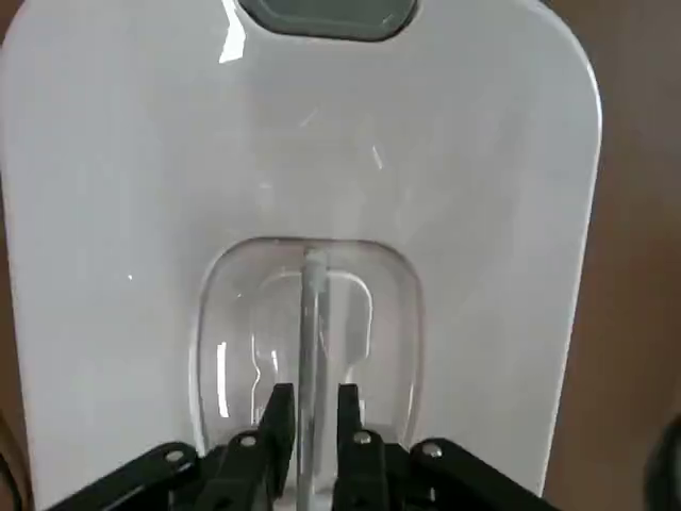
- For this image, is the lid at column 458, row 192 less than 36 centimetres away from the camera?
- yep
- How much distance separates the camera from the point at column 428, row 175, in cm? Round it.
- approximately 15 centimetres
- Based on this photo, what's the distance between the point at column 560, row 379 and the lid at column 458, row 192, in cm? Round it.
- approximately 10 centimetres
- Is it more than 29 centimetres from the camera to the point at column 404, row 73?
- nope
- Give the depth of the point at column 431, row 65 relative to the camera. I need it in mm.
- approximately 142 millimetres
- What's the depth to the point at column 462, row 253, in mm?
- approximately 160 millimetres
